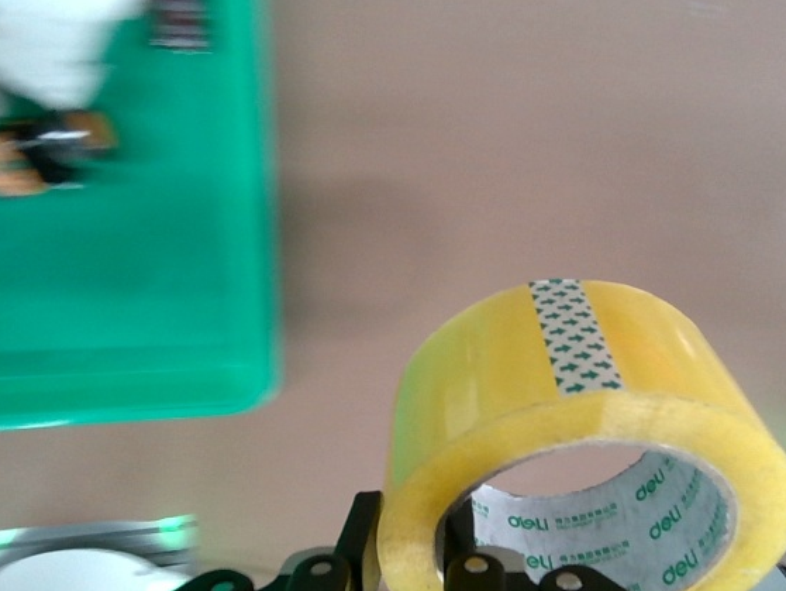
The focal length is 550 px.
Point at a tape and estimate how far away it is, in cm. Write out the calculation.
Location: (554, 366)
Edge pixels: (390, 453), (780, 451)
Apparent size = sqrt((780 - 390)**2 + (453 - 451)**2) = 390 px
Actual size ~ 9.2 cm
Depth = focal length * actual size / apparent size = 550 * 9.2 / 390 = 13.0 cm
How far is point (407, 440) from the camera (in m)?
0.135
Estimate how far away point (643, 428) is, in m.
0.117
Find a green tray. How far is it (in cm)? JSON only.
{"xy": [135, 306], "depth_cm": 38.6}
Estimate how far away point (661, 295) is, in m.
0.510
